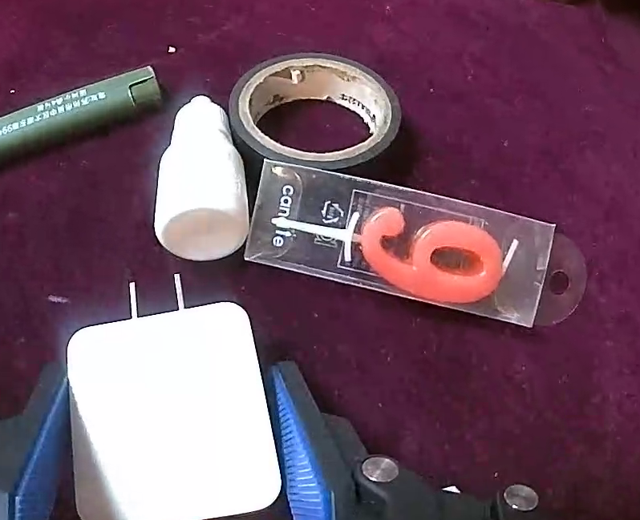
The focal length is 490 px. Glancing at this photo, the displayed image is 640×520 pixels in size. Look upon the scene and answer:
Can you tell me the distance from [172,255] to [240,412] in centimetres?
6.4

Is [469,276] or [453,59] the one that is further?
[453,59]

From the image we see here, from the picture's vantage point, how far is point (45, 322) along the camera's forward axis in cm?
13.0

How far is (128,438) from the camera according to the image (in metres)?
0.09

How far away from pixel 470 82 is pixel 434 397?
0.13m

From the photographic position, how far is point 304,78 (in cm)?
17.3

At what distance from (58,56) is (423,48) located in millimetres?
172

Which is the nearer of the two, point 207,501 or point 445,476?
point 207,501

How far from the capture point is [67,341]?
0.13 m

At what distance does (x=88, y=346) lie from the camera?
10.2 cm

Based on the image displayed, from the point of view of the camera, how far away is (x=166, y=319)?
0.352ft

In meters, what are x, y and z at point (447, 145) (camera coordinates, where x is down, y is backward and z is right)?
(-0.041, -0.175, 0.049)

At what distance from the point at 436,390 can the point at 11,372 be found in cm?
12.1

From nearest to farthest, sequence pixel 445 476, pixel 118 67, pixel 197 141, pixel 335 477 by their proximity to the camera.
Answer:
pixel 335 477
pixel 445 476
pixel 197 141
pixel 118 67

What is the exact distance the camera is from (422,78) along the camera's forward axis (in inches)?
7.64

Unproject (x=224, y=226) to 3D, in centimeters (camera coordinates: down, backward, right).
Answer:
(-0.9, -12.9, -2.5)

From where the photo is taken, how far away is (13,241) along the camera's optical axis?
143 millimetres

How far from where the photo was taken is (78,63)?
7.61 inches

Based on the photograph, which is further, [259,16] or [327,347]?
[259,16]

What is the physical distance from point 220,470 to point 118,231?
3.49 inches

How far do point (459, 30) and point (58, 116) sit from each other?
18.6 centimetres

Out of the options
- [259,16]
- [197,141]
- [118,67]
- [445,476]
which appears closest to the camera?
[445,476]

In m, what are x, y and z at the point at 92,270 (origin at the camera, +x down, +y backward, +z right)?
(0.003, -0.140, -0.070)
